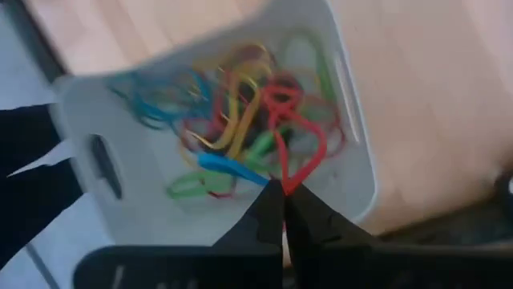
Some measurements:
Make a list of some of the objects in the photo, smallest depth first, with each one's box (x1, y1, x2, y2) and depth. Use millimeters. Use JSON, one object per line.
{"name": "yellow rubber band", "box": [226, 75, 261, 158], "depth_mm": 191}
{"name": "green rubber band", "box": [244, 125, 289, 161], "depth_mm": 194}
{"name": "green rubber band", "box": [277, 28, 337, 103], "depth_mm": 210}
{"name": "yellow rubber band", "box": [194, 42, 272, 72], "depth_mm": 220}
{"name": "white plastic bin", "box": [53, 0, 377, 245], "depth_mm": 252}
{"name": "yellow rubber band", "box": [179, 139, 199, 168], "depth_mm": 256}
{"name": "green rubber band", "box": [166, 170, 232, 199], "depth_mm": 260}

